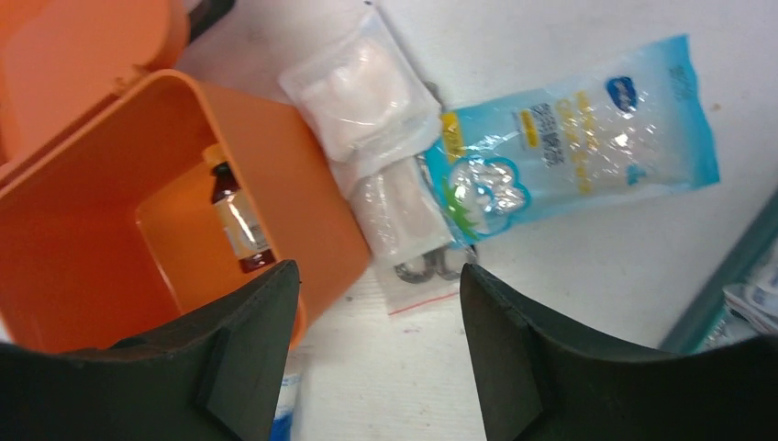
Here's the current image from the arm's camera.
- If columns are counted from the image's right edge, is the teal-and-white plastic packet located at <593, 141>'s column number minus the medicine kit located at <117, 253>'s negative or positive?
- Negative
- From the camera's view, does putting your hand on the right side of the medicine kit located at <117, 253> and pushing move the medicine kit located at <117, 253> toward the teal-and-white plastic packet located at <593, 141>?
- No
